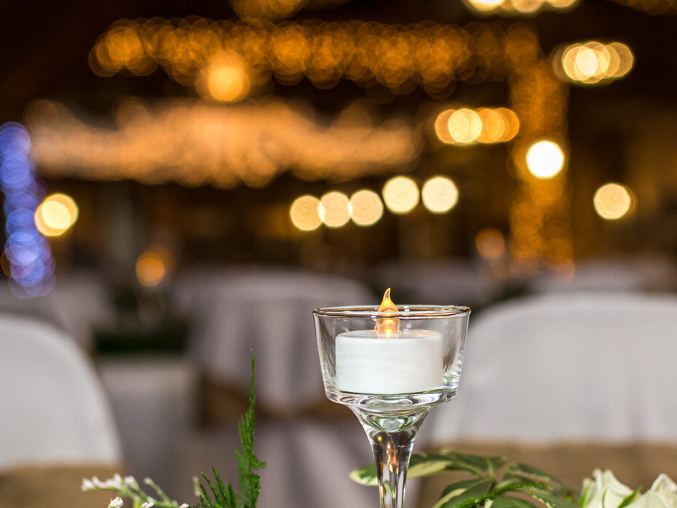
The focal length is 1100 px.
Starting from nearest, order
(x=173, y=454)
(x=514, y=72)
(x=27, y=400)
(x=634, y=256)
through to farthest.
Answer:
(x=27, y=400), (x=173, y=454), (x=514, y=72), (x=634, y=256)

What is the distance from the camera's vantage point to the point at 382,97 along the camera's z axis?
628 inches

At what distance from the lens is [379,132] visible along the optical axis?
15.8 metres

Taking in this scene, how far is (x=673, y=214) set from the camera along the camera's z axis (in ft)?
50.9

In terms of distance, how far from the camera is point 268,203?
19567 millimetres

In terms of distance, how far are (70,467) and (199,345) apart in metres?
1.52

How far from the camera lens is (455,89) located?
52.9 ft

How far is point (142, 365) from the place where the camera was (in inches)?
112

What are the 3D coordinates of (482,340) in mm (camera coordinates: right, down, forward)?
(187, 112, 1421)

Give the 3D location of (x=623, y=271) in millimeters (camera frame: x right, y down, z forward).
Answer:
(1494, 92, 5699)

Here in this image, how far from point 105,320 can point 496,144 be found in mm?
14039

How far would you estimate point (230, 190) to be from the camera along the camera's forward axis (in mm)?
19442

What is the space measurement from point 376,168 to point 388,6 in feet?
12.4

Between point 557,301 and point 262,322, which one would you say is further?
point 262,322

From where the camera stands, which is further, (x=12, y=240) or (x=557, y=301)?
(x=12, y=240)

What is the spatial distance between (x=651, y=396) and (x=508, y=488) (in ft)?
2.76

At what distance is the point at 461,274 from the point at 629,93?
8806mm

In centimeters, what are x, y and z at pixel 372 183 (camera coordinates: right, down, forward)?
(60, -118, 1901)

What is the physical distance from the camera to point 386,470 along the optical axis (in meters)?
0.59

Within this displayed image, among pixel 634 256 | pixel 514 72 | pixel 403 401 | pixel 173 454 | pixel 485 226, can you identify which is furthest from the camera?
pixel 485 226

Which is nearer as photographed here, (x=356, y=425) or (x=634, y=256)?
(x=356, y=425)

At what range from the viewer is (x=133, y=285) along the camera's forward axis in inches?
185

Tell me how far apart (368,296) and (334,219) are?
1559 centimetres
